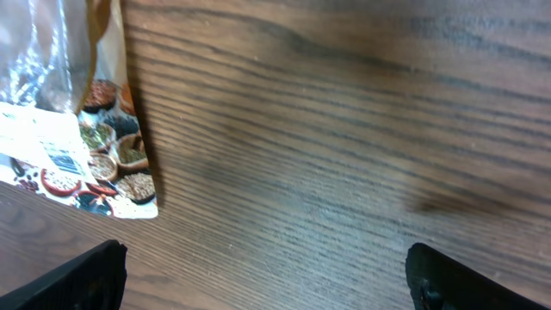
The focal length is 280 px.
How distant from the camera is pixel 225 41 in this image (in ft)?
0.380

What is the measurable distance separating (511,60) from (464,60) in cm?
1.2

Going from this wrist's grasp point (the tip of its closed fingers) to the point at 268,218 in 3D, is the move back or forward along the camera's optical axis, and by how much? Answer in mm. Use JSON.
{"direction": "forward", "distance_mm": 42}

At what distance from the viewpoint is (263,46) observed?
111mm

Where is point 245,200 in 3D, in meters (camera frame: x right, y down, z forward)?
(-0.014, 0.023, 0.138)

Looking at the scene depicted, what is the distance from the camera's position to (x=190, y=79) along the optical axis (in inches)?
5.01

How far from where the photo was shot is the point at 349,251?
0.126m

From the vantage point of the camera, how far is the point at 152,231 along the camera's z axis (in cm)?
17.1

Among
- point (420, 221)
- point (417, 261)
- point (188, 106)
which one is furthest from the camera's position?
point (188, 106)

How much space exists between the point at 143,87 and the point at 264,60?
2.63 inches

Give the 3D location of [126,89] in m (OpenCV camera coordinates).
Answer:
(-0.068, -0.030, 0.128)

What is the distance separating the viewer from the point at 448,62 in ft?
0.298

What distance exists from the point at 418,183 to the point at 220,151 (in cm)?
8.7

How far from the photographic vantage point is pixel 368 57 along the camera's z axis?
0.099m

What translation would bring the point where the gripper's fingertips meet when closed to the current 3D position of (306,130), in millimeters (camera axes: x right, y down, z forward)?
(14, -44, 21)

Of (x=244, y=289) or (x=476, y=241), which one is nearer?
(x=476, y=241)

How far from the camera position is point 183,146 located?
0.463ft

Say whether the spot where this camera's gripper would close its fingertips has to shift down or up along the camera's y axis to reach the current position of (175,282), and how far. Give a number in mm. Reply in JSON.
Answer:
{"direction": "down", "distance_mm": 49}

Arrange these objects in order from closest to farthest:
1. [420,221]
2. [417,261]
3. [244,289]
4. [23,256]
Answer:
[417,261]
[420,221]
[244,289]
[23,256]

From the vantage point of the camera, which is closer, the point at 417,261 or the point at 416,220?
the point at 417,261

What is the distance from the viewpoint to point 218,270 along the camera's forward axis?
162mm

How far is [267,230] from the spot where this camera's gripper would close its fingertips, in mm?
45

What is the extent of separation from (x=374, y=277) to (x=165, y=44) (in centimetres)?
14.2

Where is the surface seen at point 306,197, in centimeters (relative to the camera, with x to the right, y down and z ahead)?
(1.5, 2.0, 12.6)

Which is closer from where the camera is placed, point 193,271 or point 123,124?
point 123,124

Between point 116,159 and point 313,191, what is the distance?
92mm

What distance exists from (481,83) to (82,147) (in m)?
0.154
